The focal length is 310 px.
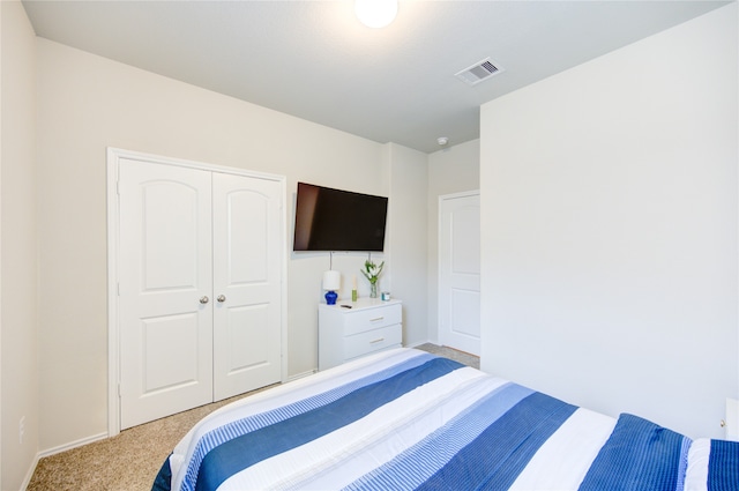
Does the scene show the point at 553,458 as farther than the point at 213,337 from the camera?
No

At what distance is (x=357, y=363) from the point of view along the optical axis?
72.1 inches

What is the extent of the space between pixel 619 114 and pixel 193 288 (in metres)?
3.37

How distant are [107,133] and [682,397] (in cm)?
408

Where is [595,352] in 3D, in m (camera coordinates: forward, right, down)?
(2.16, 1.57, 0.75)

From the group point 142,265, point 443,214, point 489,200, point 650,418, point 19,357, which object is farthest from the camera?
point 443,214

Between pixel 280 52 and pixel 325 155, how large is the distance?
1329 mm

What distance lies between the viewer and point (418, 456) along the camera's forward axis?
3.45 ft

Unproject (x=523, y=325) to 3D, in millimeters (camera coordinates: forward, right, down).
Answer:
(2533, 1261, 652)

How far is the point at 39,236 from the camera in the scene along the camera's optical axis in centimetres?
195

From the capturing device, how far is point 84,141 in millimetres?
2109

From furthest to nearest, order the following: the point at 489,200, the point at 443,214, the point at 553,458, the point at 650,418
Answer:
1. the point at 443,214
2. the point at 489,200
3. the point at 650,418
4. the point at 553,458

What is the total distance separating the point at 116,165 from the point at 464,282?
3.62 m

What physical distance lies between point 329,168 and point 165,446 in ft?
8.97

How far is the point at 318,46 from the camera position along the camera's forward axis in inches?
80.0

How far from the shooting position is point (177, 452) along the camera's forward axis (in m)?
1.29

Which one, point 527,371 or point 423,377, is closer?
point 423,377

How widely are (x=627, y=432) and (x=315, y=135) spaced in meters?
3.23

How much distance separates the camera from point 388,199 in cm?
386

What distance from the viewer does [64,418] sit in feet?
6.66

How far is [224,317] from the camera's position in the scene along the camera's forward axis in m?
2.67

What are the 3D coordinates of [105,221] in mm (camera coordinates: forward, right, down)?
(2170, -1848, -170)

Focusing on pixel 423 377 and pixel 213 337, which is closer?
pixel 423 377
